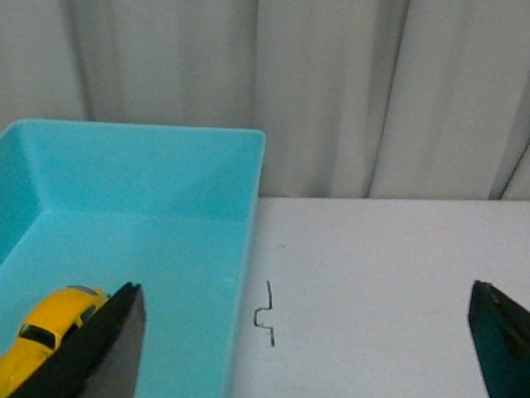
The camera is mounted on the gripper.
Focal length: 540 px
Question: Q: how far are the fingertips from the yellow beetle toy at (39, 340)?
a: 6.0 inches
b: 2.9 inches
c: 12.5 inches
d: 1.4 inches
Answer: c

